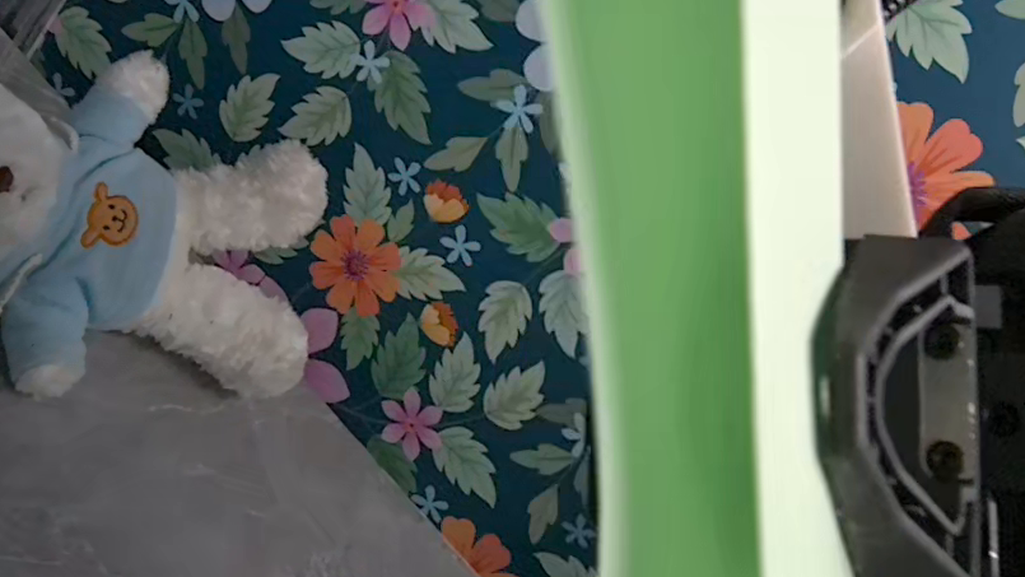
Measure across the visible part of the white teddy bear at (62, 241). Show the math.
Real size ≈ 18.3 cm
Edges: (44, 397), (80, 102)
Size in the image = √((80 − 44)² + (397 − 102)²) = 297 px
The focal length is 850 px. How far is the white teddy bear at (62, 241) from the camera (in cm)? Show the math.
Depth = focal length × real size ÷ size in the image = 850 × 18.3 ÷ 297 = 52.4 cm
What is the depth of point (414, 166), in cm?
73.6
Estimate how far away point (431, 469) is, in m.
0.798
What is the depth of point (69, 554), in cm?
47.7
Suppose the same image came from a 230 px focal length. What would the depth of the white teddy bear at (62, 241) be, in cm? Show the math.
Depth = focal length × real size ÷ size in the image = 230 × 18.3 ÷ 297 = 14.2 cm
